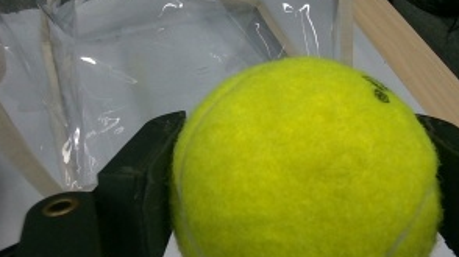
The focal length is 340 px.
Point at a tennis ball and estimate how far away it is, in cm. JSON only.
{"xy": [306, 206], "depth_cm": 6.4}
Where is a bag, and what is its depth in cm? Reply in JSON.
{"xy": [94, 30], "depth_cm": 36.9}
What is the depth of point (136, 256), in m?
0.070
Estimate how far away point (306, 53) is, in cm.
39.3
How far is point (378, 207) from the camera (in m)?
0.066
